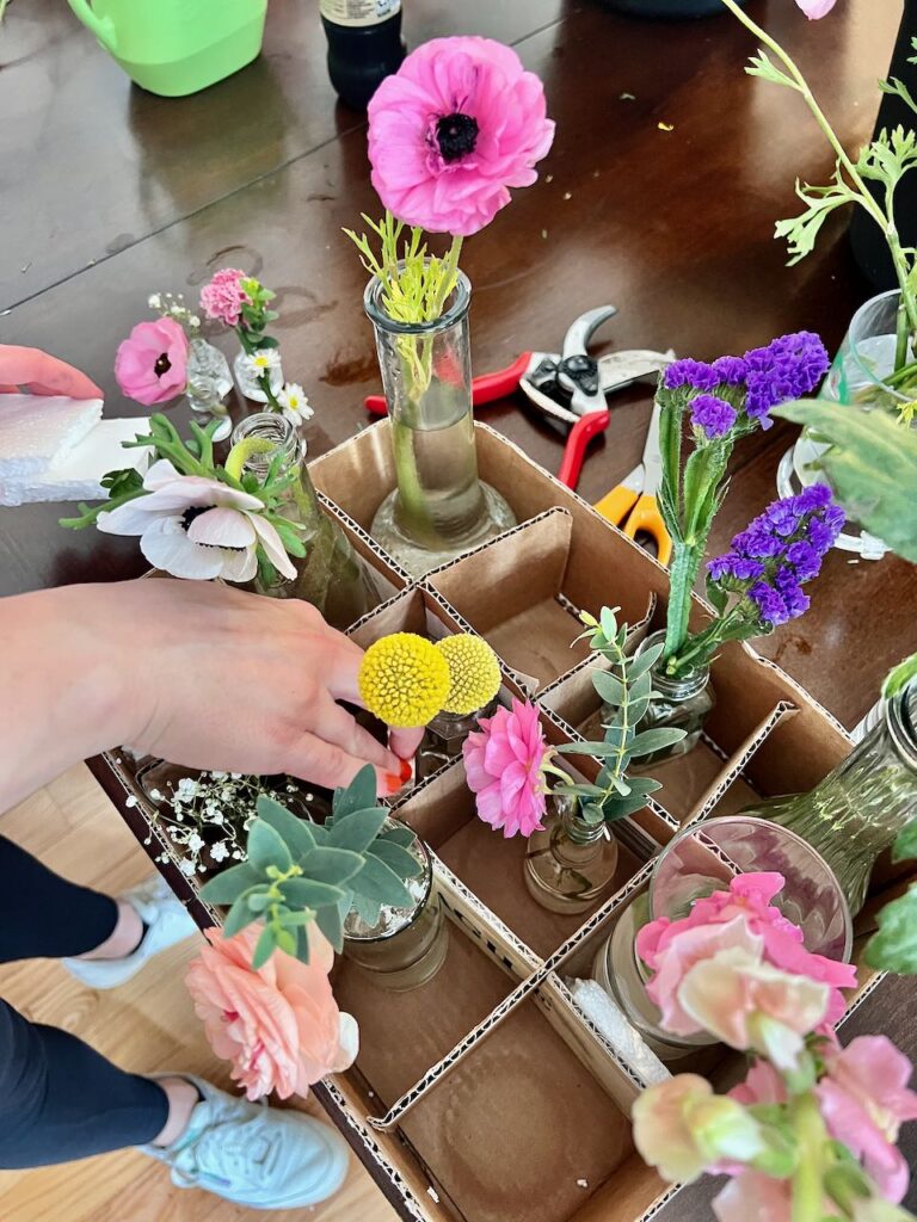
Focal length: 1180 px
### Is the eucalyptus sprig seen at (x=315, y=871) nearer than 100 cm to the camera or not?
Yes

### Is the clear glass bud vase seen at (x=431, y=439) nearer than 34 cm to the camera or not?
No

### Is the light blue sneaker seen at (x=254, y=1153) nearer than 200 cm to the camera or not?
Yes

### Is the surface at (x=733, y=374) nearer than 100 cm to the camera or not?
Yes

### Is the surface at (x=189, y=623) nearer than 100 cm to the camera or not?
Yes

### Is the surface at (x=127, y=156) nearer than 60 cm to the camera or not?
No

